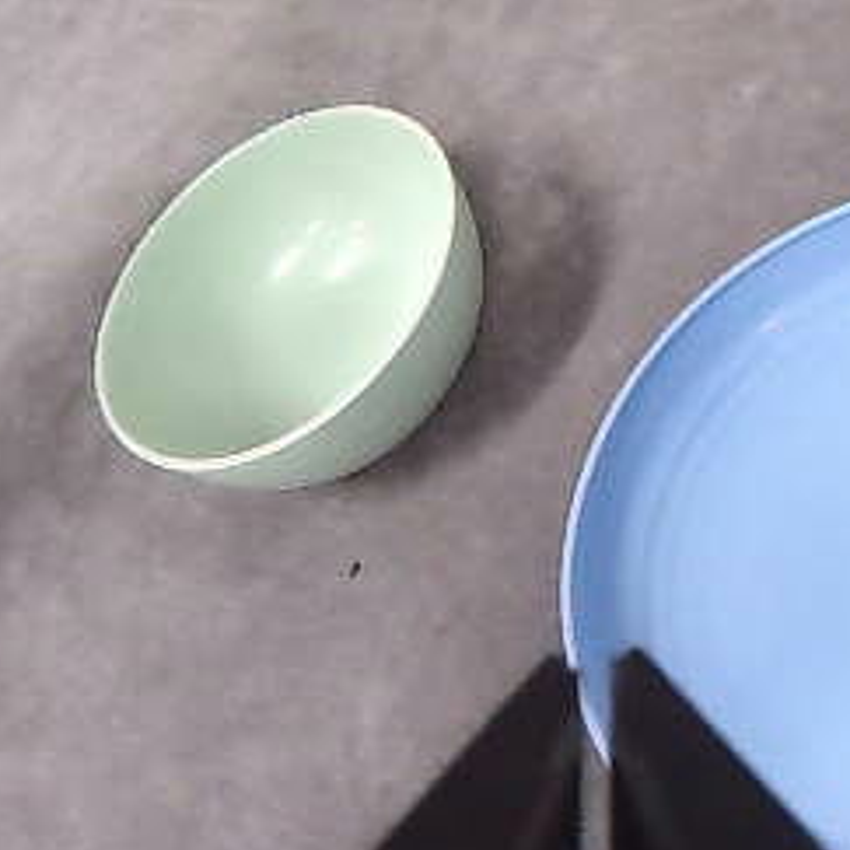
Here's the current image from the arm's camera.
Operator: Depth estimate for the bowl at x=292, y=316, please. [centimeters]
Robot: Approximately 56.7 cm.
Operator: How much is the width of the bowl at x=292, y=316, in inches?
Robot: Approximately 5.2 in.
